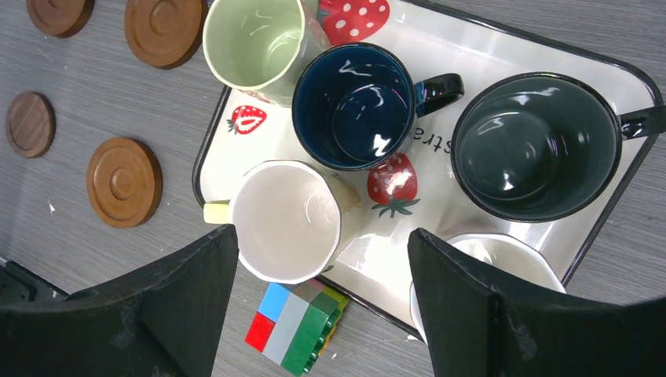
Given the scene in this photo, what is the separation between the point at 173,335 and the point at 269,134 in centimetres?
28.1

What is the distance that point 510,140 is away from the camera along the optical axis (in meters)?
0.274

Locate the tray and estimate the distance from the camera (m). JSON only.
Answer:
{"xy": [480, 55], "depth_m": 0.286}

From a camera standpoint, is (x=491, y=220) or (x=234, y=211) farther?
(x=491, y=220)

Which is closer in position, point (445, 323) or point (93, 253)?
point (445, 323)

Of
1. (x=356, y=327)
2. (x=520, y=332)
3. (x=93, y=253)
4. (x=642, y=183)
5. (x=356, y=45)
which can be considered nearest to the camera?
(x=520, y=332)

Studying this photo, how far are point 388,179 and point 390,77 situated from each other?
0.094 metres

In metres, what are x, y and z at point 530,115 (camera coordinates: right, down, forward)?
(0.159, -0.061, 0.265)

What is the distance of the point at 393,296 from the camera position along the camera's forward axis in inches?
12.45

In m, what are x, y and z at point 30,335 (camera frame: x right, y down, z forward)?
(-0.042, 0.020, 0.048)

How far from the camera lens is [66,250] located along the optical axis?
17.75 inches

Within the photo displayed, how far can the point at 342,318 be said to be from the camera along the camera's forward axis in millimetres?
336

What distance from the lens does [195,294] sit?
0.102 meters

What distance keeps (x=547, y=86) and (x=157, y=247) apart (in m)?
0.413

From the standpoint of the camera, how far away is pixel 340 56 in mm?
245

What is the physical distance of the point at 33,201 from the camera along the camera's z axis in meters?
0.468

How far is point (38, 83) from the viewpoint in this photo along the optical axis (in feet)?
1.497

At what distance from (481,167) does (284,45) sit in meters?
0.217

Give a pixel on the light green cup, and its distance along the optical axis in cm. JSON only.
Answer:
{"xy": [254, 40], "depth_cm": 30.7}
